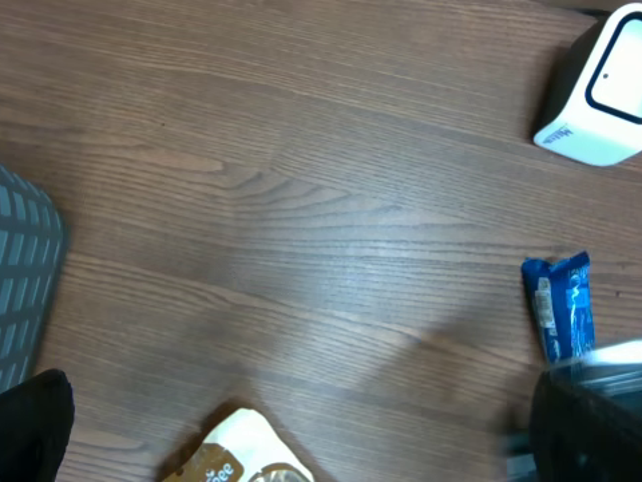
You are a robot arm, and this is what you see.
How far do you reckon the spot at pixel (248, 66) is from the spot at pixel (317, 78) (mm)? 73mm
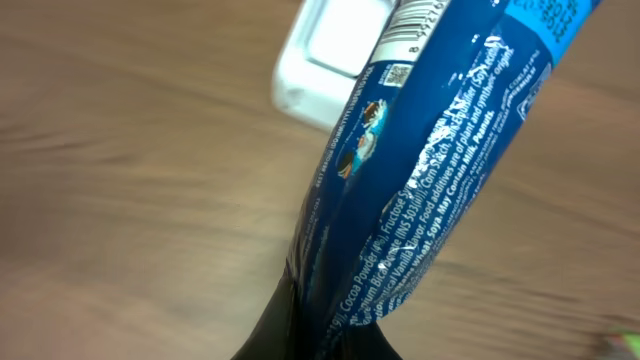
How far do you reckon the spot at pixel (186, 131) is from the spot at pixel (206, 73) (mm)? 72mm
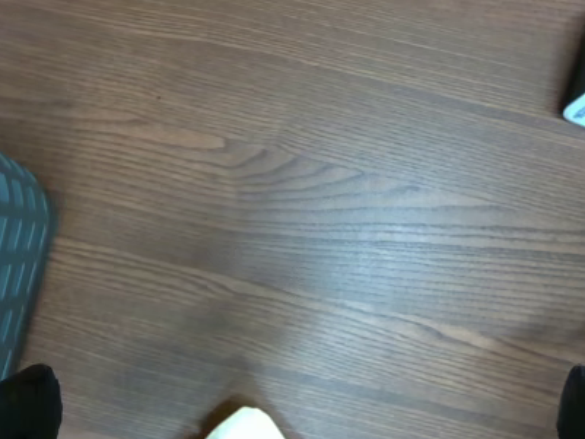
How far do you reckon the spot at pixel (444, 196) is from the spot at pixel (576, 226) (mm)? 133mm
